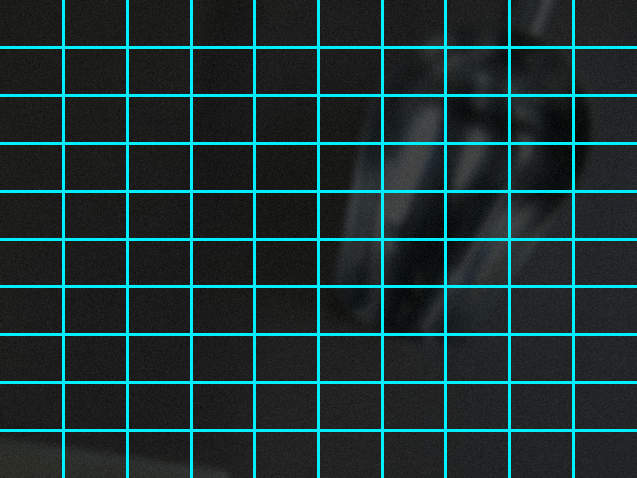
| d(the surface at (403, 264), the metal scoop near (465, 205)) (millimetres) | 39 |
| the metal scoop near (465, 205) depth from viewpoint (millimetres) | 283 |
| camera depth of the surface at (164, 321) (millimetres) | 302 |
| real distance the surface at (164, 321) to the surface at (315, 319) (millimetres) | 76 |
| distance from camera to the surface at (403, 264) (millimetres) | 287 |
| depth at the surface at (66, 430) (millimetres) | 297 |
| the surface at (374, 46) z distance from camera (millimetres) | 311 |
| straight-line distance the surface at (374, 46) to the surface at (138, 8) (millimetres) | 121 |
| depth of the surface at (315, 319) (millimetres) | 304 |
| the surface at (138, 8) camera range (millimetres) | 308 |
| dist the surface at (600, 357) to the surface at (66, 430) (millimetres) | 270 |
